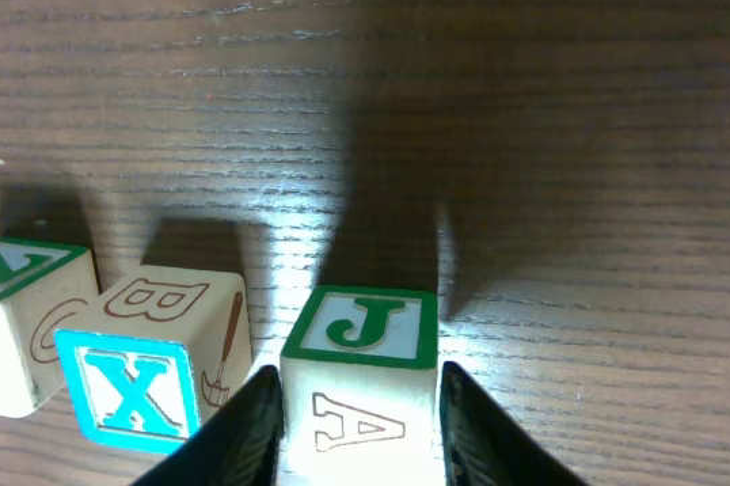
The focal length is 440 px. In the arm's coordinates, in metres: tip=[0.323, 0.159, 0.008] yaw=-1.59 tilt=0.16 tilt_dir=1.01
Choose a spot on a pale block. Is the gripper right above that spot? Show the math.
Pale block: at (361, 345)
Spot straight below the gripper: (351, 401)
Gap right in the picture ≈ 0.003 m
Gap up in the picture ≈ 0.016 m
Picture right, in the arm's axes = (cos(yaw), sin(yaw)) = (cos(-1.59), sin(-1.59)) = (-0.019, -1.000)
Picture up, in the arm's axes = (-sin(yaw), cos(yaw)) = (1.000, -0.019)
Move = gap right · picture right + gap up · picture up = 0.003 · (-0.019, -1.000) + 0.016 · (1.000, -0.019) = (0.016, -0.003) m
New position = tip + move = (0.323, 0.159) + (0.016, -0.003) = (0.339, 0.156) m
Length of the move = √(0.016² + (-0.003)²) = 0.016 m
Lined up (within 0.02 m)? 0.016 < 0.02, so yes
